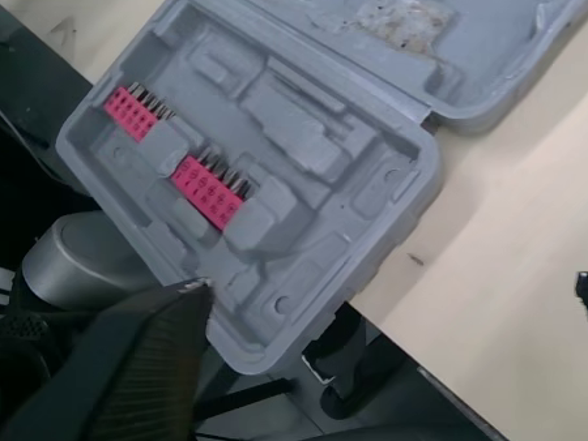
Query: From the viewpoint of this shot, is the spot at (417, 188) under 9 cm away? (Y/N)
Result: N
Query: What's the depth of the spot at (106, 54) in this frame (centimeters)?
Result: About 37.1 cm.
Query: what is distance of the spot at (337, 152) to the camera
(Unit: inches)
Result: The camera is 8.7 in from the spot at (337, 152).
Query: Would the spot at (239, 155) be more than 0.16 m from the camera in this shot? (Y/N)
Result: Y
